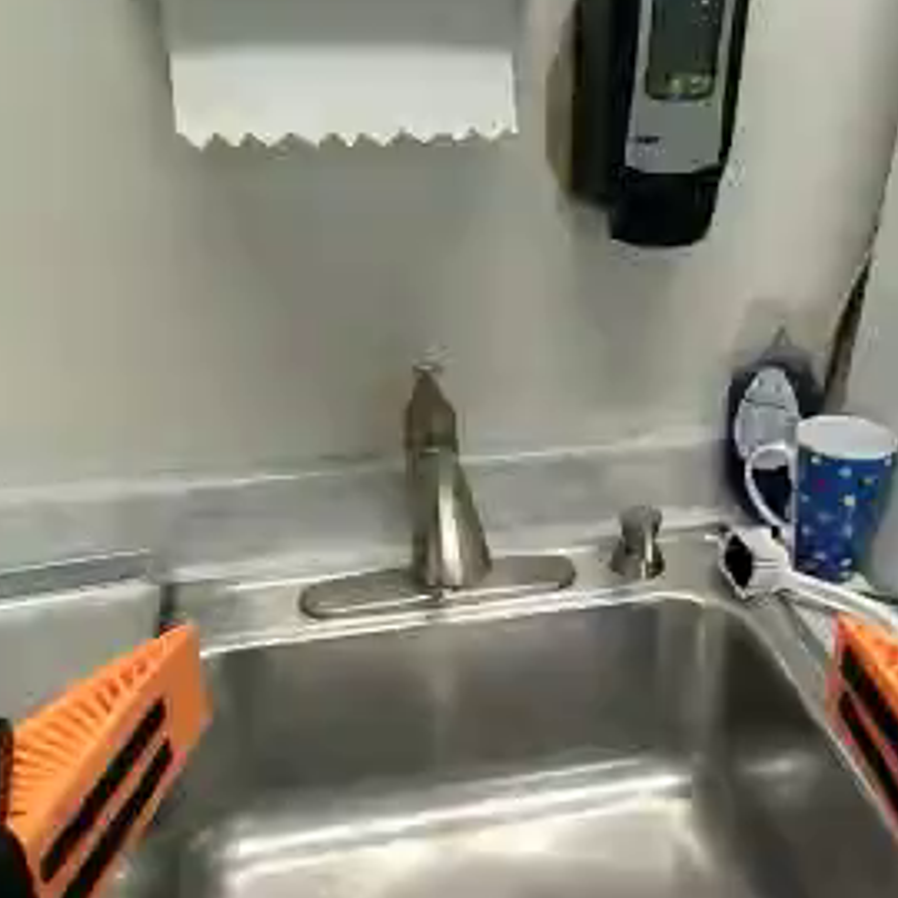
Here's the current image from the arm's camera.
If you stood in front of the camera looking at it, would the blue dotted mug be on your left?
Yes

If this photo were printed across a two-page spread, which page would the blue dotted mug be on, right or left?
Right

